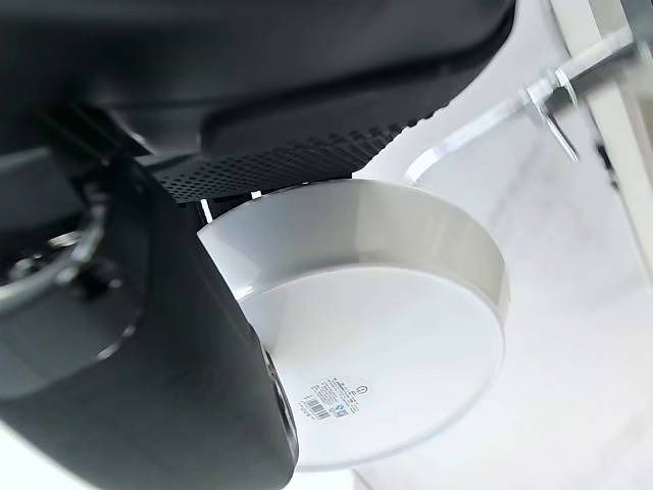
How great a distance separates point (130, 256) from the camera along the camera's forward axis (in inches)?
1.82

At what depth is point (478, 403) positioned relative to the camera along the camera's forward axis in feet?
0.479

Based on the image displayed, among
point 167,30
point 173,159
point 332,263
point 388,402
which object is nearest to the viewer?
point 167,30

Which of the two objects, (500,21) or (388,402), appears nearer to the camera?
(500,21)

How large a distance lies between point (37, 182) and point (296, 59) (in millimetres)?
39

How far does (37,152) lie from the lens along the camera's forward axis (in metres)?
0.038

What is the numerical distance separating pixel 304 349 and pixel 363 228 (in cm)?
4.6

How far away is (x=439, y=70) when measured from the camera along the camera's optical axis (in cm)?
5.2

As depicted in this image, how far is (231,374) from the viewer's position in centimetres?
6.3

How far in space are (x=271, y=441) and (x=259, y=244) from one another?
5.2 centimetres

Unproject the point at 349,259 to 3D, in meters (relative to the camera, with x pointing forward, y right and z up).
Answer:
(0.089, 0.007, -0.001)

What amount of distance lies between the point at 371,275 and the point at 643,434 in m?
0.842

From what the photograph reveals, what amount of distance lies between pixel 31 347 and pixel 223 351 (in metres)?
0.029

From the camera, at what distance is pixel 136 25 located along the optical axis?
0.035 m

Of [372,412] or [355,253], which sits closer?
[355,253]

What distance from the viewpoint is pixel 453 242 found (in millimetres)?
102

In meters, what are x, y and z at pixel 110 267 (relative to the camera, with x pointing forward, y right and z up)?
(0.043, -0.030, -0.002)

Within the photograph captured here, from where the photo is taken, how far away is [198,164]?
6.8cm

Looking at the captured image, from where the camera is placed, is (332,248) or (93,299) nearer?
(93,299)

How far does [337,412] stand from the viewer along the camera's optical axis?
0.133 meters

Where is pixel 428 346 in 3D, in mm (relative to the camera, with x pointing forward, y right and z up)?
(113, 38, -33)

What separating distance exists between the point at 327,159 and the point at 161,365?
0.058m

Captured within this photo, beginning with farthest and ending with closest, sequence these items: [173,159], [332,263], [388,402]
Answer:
[388,402], [332,263], [173,159]
